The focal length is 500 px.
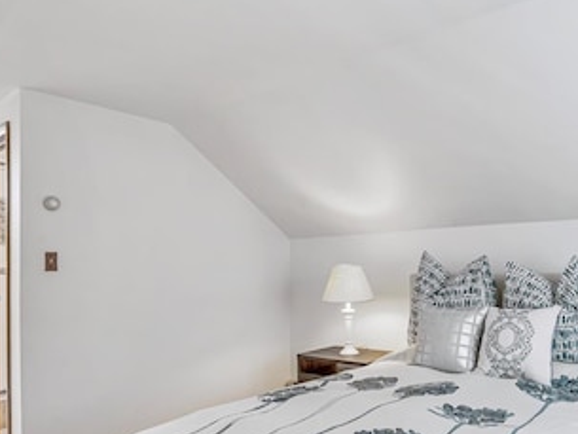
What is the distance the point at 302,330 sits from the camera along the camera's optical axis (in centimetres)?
427

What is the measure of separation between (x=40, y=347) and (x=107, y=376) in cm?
44

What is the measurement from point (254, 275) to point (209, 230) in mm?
559

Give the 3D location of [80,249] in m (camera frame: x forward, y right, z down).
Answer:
(3.27, -1.24, 0.22)

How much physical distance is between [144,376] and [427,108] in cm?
250

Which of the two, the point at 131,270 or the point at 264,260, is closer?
the point at 131,270

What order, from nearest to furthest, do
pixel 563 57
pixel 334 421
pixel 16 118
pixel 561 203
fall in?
pixel 334 421
pixel 563 57
pixel 561 203
pixel 16 118

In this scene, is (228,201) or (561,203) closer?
(561,203)

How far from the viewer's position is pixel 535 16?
75.8 inches

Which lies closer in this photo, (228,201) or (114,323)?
(114,323)

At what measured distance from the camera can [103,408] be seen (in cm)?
322

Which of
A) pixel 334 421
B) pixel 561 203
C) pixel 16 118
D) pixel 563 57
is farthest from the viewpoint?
pixel 16 118

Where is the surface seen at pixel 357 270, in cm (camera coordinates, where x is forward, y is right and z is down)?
(348, 51, 39)

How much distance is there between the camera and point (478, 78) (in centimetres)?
230

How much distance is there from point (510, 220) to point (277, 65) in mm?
1674

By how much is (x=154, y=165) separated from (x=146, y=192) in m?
0.20

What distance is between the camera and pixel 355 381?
222 cm

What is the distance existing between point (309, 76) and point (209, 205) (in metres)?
1.52

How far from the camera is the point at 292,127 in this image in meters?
3.20

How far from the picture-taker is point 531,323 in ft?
7.09

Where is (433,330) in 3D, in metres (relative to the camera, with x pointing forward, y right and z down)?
(2.47, 0.76, 0.60)

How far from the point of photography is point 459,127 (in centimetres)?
262

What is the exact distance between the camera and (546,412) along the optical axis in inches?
64.2
